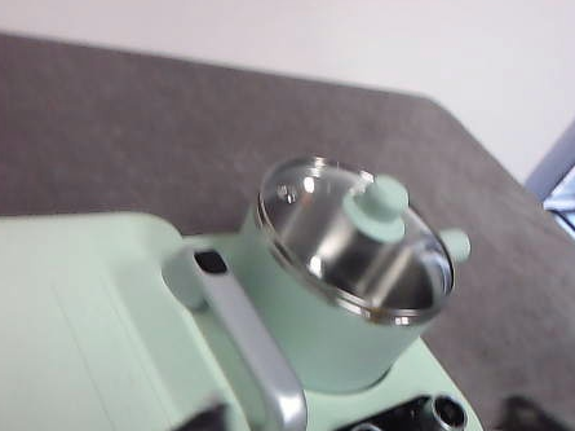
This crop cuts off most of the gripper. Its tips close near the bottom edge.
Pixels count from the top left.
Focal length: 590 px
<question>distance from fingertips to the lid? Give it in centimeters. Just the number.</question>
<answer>26.7</answer>
